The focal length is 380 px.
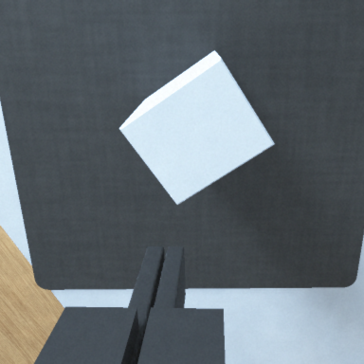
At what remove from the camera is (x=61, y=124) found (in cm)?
29.1

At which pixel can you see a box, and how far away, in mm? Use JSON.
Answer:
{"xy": [196, 129], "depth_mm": 190}

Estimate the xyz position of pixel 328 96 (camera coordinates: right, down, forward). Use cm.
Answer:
(10.7, -6.3, 27.4)

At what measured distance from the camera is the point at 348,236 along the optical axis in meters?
0.31

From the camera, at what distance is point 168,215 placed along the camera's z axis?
314mm

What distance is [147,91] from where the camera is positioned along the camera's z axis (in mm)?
279

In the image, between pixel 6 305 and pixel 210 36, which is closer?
pixel 210 36

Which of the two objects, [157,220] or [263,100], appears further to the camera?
[157,220]

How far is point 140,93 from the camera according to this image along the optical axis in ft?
0.92

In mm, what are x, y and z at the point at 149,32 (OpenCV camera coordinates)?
(-22, -103, 265)

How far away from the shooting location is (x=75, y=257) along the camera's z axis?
33.2 cm

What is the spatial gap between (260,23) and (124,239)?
0.20 meters

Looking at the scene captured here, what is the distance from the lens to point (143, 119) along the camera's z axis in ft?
0.62

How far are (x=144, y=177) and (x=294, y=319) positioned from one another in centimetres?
19.1

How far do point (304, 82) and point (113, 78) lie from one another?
138 millimetres

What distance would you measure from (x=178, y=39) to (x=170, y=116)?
0.10 metres

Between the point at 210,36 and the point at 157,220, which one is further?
the point at 157,220

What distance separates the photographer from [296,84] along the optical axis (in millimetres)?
272
